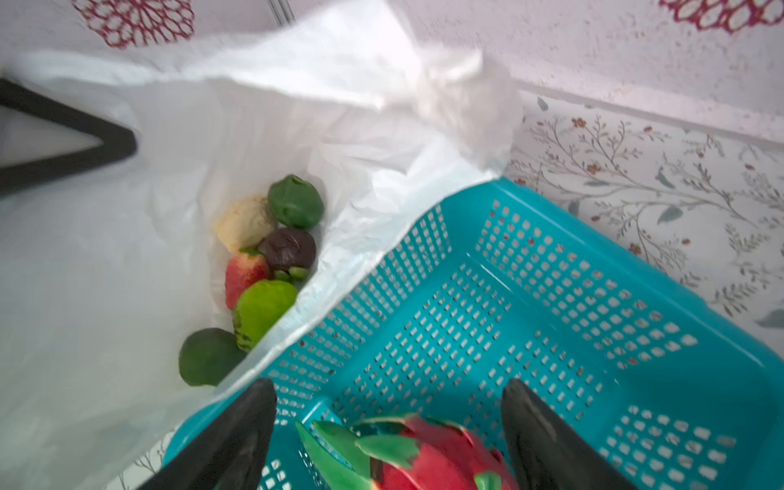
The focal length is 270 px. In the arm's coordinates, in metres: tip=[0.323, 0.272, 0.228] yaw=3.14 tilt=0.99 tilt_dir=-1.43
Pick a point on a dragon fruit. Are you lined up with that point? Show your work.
Dragon fruit: at (424, 458)
Where the gripper would land if lowered vertically: (431, 403)
Error right in the picture ~ -0.002 m
Error up in the picture ~ -0.031 m
Picture right, in the arm's axes = (cos(yaw), sin(yaw)) = (cos(3.14), sin(3.14)) = (-1.000, 0.002)
Picture up, in the arm's axes = (-sin(yaw), cos(yaw)) = (-0.002, -1.000)
Move = error right * picture right + error up * picture up = -0.002 * (-1.000, 0.002) + (-0.031) * (-0.002, -1.000) = (0.002, 0.031) m
New position = tip + move = (0.323, 0.272) + (0.002, 0.031) = (0.325, 0.303) m
Length of the move = sqrt(0.002**2 + 0.031**2) = 0.031 m
Lined up (within 0.02 m)? 0.031 >= 0.02, so no
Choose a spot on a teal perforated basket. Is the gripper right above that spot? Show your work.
Teal perforated basket: at (593, 297)
Where the gripper would land if lowered vertically: (431, 403)
Error right in the picture ~ 0.145 m
Error up in the picture ~ 0.073 m
Picture right, in the arm's axes = (cos(yaw), sin(yaw)) = (cos(3.14), sin(3.14)) = (-1.000, 0.002)
Picture up, in the arm's axes = (-sin(yaw), cos(yaw)) = (-0.002, -1.000)
Move = error right * picture right + error up * picture up = 0.145 * (-1.000, 0.002) + 0.073 * (-0.002, -1.000) = (-0.145, -0.073) m
New position = tip + move = (0.323, 0.272) + (-0.145, -0.073) = (0.178, 0.199) m
Length of the move = sqrt((-0.145)**2 + (-0.073)**2) = 0.162 m
Lined up (within 0.02 m)? 0.162 >= 0.02, so no
